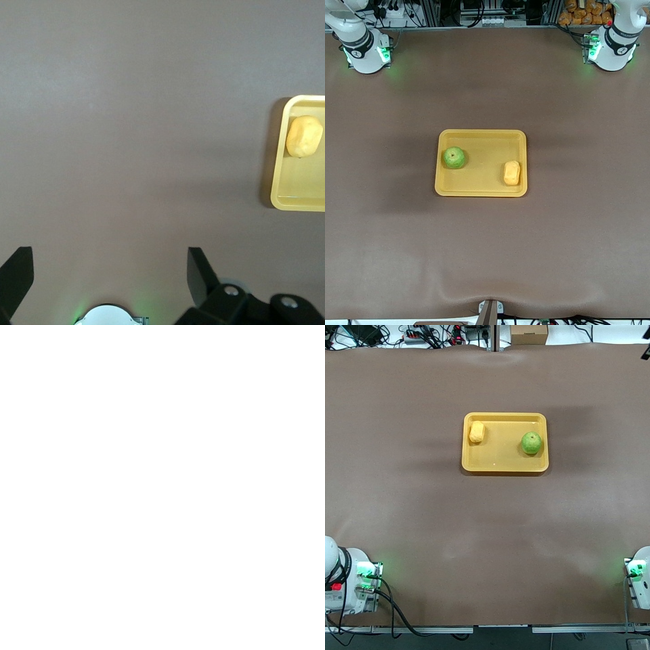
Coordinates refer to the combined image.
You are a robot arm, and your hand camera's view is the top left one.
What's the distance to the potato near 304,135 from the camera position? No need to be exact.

56 cm.

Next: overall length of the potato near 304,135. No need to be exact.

9 cm.

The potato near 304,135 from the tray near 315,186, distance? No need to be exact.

15 cm.

